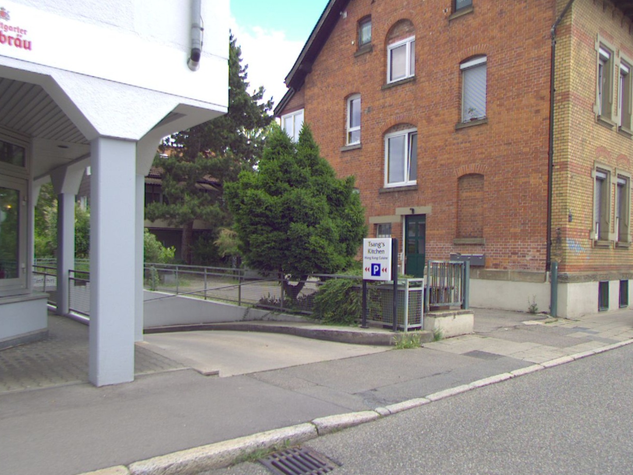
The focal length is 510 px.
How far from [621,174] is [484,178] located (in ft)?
14.5

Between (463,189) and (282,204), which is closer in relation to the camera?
(282,204)

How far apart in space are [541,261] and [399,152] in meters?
7.03

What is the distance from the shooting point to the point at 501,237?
14.4 metres

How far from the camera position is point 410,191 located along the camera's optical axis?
16773mm

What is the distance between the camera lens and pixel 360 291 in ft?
33.0

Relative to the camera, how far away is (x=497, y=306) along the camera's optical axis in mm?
14368

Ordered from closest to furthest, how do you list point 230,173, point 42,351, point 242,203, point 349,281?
point 42,351
point 349,281
point 242,203
point 230,173

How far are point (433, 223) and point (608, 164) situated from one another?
5005mm

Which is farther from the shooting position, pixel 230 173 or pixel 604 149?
pixel 230 173

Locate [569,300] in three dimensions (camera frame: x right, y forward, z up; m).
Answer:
(6.32, 12.97, -1.53)

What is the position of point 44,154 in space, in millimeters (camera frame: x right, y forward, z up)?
(-5206, 9707, 1518)

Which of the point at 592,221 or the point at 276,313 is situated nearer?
the point at 276,313

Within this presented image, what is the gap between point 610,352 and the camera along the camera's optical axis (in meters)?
8.91

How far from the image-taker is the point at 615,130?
1515cm

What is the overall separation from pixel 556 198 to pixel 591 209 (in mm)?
1456

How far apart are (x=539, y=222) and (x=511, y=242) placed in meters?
0.90

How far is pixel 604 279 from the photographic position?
14.9 m

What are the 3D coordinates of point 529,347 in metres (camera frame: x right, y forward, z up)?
(3.54, 8.60, -1.78)

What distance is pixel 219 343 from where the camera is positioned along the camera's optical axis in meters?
8.60

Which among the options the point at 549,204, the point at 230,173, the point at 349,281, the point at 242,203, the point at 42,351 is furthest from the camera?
the point at 230,173

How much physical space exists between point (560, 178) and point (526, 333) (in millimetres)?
4951

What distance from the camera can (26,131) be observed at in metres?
7.75
